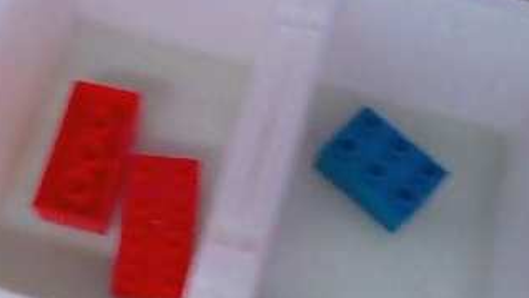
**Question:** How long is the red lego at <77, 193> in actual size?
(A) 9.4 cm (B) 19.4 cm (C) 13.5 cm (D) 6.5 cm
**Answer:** (D) 6.5 cm

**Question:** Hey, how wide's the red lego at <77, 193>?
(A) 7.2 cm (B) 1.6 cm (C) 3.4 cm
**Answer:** (C) 3.4 cm

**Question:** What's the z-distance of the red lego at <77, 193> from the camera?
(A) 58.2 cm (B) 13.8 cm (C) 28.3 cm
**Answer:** (C) 28.3 cm

